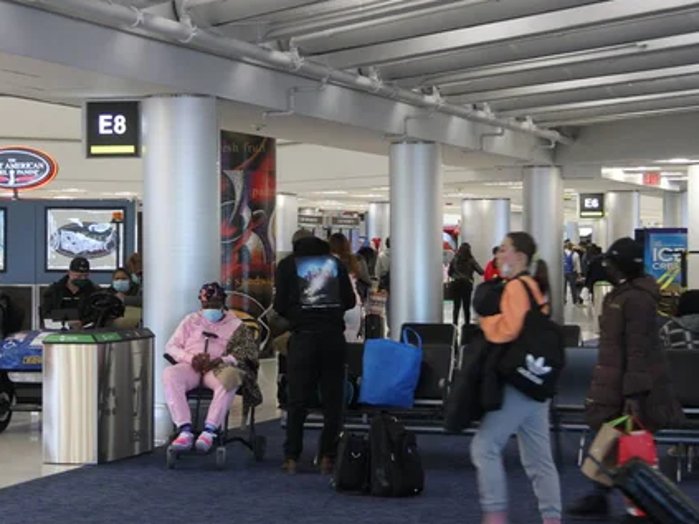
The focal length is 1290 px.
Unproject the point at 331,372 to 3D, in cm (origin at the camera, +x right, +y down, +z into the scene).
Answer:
(-12, 75, 878)

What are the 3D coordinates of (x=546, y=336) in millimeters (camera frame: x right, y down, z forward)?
(946, 358, 6271)

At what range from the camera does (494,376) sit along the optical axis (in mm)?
6296

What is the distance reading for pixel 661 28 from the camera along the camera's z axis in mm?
11377

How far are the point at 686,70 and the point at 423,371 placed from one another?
248 inches

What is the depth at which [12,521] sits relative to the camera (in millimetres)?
7125

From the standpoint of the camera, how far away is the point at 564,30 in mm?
11237

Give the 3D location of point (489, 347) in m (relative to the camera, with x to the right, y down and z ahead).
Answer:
(0.68, 0.42, 6.33)

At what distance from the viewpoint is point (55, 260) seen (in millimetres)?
14786

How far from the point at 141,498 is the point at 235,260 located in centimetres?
983

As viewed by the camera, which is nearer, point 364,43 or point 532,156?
point 364,43

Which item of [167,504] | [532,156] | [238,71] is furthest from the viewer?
[532,156]

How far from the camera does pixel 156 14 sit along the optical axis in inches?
405

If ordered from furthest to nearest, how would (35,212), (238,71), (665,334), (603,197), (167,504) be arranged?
(603,197), (35,212), (238,71), (665,334), (167,504)

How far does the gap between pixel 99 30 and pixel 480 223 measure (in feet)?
103

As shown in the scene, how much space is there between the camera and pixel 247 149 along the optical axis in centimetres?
1761

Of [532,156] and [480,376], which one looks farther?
[532,156]

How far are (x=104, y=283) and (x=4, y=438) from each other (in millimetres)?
5874

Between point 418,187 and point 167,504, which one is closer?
point 167,504

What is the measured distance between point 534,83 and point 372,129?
1.89 meters

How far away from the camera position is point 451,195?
4024cm

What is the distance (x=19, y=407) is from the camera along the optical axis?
36.1ft

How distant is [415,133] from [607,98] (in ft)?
7.99
